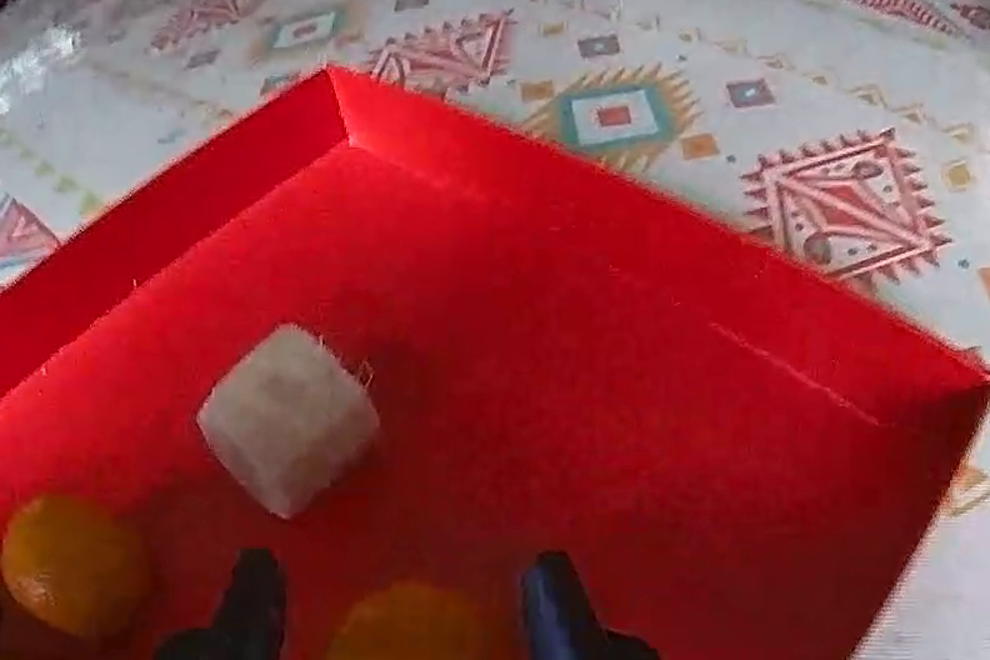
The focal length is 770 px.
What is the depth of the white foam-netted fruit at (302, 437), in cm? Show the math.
Actual span ≈ 3.4 cm
Edge pixels: (235, 363), (340, 478)
Span in pixels = √((340 − 235)² + (478 − 363)²) = 156 px
Depth = focal length × actual span / span in pixels = 770 × 3.4 / 156 = 16.8 cm
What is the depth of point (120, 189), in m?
0.306
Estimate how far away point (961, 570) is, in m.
0.135
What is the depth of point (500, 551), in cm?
16.5
